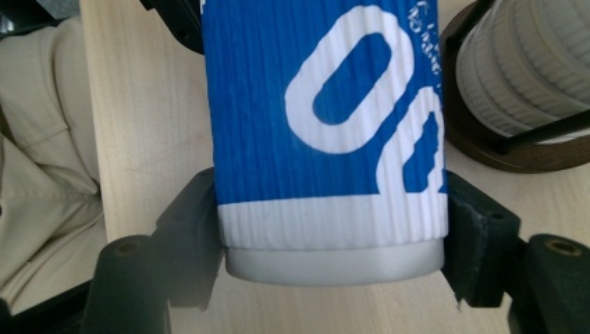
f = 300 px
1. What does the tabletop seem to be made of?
Light-coloured wood
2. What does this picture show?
A black gripper holds a ribbed blue and white cup-like container above a light wooden surface, with a pale ribbed object on a dark brown round base to the right and beige fabric to the left.
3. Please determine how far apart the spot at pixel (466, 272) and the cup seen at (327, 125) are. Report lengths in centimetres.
about 4.8 cm
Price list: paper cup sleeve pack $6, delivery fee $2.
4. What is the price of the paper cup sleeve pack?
$6
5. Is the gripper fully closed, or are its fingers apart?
Open, with its fingers apart around an object
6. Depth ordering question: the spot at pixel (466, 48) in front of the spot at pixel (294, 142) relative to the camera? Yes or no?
no
